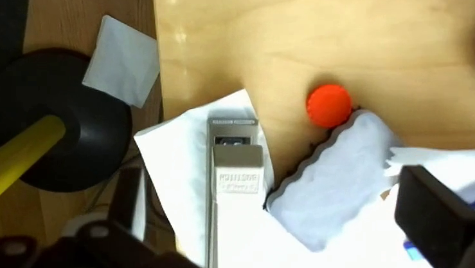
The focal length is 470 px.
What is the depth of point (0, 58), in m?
1.103
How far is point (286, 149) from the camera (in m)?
0.353
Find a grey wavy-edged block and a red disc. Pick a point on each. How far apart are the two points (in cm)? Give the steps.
Grey wavy-edged block: pixel (339, 181), depth: about 33.5 cm
Red disc: pixel (330, 100), depth: about 33.7 cm
Gap across the image: about 5.7 cm
Depth gap = 33.7 - 33.5 = 0.2 cm
Total distance = sqrt(gap across the image^2 + depth gap^2) = sqrt(5.7^2 + 0.2^2) = 5.7 cm
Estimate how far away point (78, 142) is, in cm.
109.0
